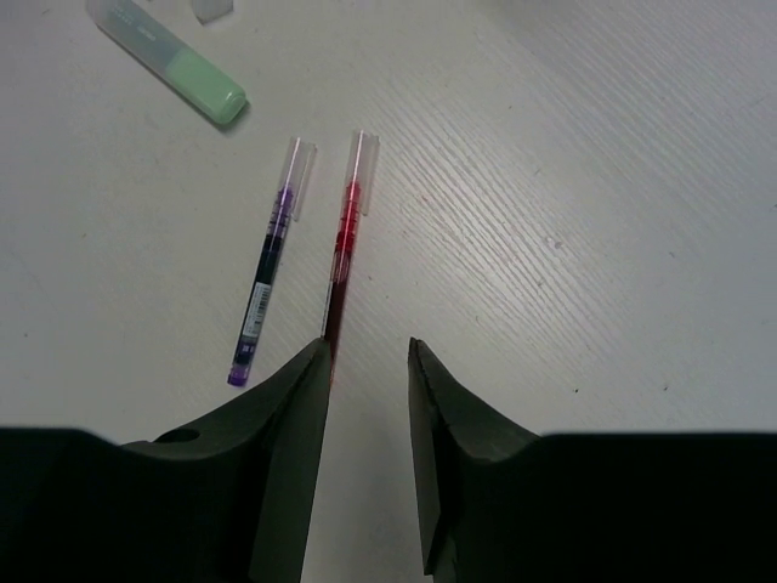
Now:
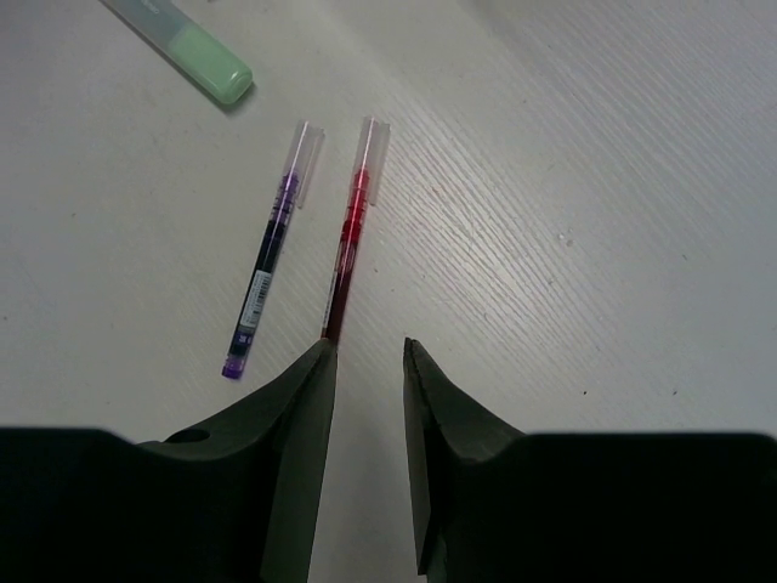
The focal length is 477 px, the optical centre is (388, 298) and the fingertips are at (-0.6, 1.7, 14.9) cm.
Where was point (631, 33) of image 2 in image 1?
[614, 35]
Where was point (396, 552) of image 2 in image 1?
[400, 552]
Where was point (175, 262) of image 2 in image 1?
[180, 277]
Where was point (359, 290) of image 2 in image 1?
[355, 298]
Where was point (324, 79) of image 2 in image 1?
[315, 95]
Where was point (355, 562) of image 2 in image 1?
[359, 561]
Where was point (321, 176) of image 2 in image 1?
[315, 189]
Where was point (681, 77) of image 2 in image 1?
[664, 76]
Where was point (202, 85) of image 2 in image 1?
[198, 107]
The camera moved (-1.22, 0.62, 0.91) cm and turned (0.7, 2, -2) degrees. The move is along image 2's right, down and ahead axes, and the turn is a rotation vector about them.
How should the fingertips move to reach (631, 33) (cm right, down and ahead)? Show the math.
Match in image 1: (614, 35)
Lens distortion: small
Without the rotation = (614, 35) rotated by (-0.7, -2, 2) degrees = (601, 54)
Disparity in x = 601 − 631 = -30 px
Pixels from centre = 601 − 388 = 213 px
Depth = (focal length × move right − pixels from centre × move ahead) ÷ disparity = (477 × (-1.22) − 213 × 0.91) ÷ (-30) = (-581.94 − 193.83) ÷ (-30) = -775.77 ÷ (-30) = 25.9 cm
Right of the camera ≈ 13.4 cm
Down from the camera ≈ -14.6 cm
Offset = (right, down, depth) − fingertips = (13.4, -14.6, 25.9) − (-0.6, 1.7, 14.9) = (14.0, -16.3, 11.0) cm
Would the fingertips close on that exact spot? no
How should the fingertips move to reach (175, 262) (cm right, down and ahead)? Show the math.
Match in image 1: (180, 277)
Lens distortion: small
Without the rotation = (180, 277) rotated by (-0.7, -2, 2) degrees = (161, 275)
Disparity in x = 161 − 175 = -14 px
Pixels from centre = 161 − 388 = -227 px
Depth = (focal length × move right − pixels from centre × move ahead) ÷ disparity = (477 × (-1.22) − (-227) × 0.91) ÷ (-14) = (-581.94 − (-206.57)) ÷ (-14) = -375.37 ÷ (-14) = 26.8 cm
Right of the camera = (x − centre x) × depth ÷ focal length = (175 − 388) × 26.8 ÷ 477 = -12.0 cm
Down from the camera = (y − centre y) × depth ÷ focal length = (262 − 298) × 26.8 ÷ 477 = -2.0 cm
Offset = (right, down, depth) − fingertips = (-12.0, -2.0, 26.8) − (-0.6, 1.7, 14.9) = (-11.4, -3.7, 11.9) cm
Would the fingertips close on that exact spot? no
